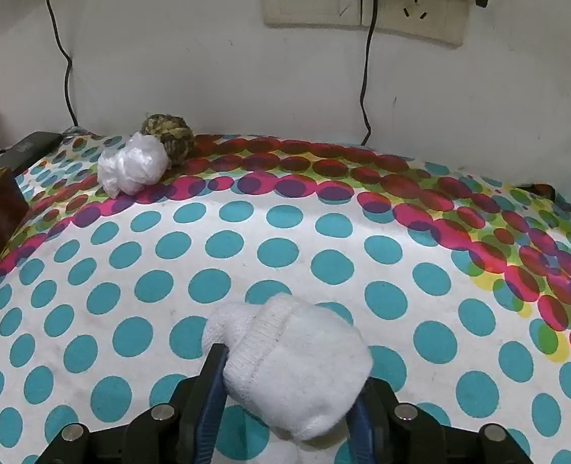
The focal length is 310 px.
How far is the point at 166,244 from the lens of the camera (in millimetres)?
195

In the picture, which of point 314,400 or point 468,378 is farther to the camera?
point 468,378

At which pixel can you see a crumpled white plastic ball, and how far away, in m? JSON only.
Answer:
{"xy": [134, 166], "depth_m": 0.216}

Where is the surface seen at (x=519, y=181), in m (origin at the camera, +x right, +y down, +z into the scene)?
(0.235, -0.060, 0.248)

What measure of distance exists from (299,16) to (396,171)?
0.528 feet

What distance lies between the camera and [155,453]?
0.176 feet

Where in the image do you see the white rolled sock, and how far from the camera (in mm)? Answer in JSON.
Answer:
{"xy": [299, 368], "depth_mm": 89}

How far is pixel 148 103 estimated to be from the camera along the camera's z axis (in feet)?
1.066

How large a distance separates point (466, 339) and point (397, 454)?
0.098m

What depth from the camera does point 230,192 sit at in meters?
0.235

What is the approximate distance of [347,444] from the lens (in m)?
0.101

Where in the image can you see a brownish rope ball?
(170, 135)

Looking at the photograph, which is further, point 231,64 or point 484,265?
point 231,64

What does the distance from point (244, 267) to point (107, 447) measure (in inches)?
4.96

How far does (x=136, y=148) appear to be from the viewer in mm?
216

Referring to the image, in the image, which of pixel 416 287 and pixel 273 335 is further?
pixel 416 287

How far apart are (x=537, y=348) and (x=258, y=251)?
0.581 feet

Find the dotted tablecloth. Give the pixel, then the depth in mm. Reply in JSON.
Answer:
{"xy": [233, 244], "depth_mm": 191}

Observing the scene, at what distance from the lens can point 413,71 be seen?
22.7 cm

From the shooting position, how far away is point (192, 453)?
0.059 metres

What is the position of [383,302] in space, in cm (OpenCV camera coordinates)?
(5.1, 3.6, 15.4)
